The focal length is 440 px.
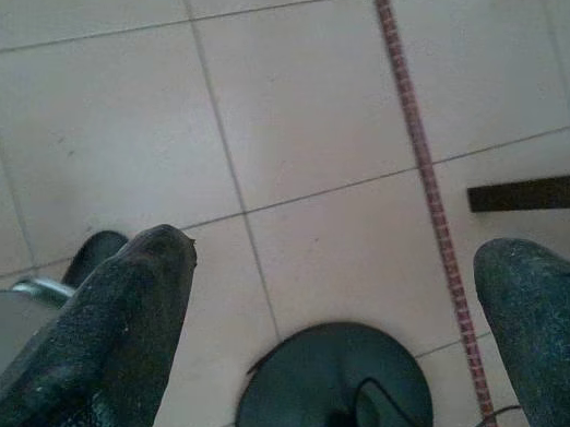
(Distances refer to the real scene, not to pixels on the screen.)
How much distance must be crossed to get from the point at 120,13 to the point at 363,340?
24.82 inches

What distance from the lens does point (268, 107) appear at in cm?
70.5

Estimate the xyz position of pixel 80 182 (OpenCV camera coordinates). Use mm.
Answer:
(-298, -45, 636)

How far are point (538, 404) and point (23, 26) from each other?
754mm

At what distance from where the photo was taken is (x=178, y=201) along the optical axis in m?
0.67

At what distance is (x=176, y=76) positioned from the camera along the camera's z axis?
67.3cm

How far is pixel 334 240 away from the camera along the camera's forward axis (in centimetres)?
72.3

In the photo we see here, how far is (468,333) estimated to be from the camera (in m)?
0.77

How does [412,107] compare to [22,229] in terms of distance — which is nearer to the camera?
[22,229]

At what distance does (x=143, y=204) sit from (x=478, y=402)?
0.68 metres

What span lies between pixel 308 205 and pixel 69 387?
26.13 inches

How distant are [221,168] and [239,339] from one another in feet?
0.88

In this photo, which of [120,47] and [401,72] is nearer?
[120,47]

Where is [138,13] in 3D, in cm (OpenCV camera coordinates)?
(-22.2, -30.1, 66.4)

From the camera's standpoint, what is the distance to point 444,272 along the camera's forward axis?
2.517 ft

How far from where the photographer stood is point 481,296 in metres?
0.10

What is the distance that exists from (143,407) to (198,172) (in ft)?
2.04

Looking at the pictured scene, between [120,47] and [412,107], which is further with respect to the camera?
[412,107]

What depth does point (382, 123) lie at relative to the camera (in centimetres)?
75.2

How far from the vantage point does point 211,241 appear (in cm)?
67.9

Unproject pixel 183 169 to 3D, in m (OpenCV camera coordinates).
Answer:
(-0.155, -0.067, 0.671)
